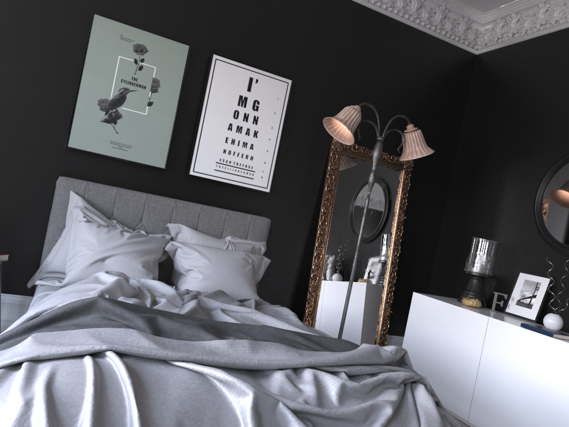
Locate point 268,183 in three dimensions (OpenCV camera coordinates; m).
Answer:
(-0.15, -0.36, 4.53)

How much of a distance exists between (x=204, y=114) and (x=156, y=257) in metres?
1.37

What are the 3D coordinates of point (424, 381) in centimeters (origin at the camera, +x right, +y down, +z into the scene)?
(64, 73, 227)

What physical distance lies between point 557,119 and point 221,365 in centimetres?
390

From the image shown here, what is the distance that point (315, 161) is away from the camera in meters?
4.76

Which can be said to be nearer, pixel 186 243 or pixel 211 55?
pixel 186 243

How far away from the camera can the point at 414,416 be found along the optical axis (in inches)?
80.5

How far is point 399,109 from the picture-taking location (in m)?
5.10

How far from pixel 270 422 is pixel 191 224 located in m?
2.57

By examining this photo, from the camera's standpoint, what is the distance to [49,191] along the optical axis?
385cm

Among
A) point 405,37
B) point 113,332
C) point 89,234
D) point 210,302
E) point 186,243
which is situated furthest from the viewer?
point 405,37

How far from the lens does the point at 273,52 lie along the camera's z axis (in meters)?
4.49

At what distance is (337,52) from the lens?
4752 millimetres

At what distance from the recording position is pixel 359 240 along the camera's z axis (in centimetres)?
424

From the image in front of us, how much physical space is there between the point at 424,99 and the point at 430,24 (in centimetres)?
77

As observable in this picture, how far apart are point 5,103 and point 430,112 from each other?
3.98m

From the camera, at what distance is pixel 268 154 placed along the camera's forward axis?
14.8 feet

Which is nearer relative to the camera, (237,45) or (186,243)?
(186,243)

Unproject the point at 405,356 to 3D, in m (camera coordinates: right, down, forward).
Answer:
(0.64, 0.70, 2.61)

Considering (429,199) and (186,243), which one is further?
(429,199)

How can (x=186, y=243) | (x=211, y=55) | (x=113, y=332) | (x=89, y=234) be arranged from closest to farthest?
(x=113, y=332) < (x=89, y=234) < (x=186, y=243) < (x=211, y=55)

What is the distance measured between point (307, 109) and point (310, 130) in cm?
20

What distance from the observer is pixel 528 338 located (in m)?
3.52
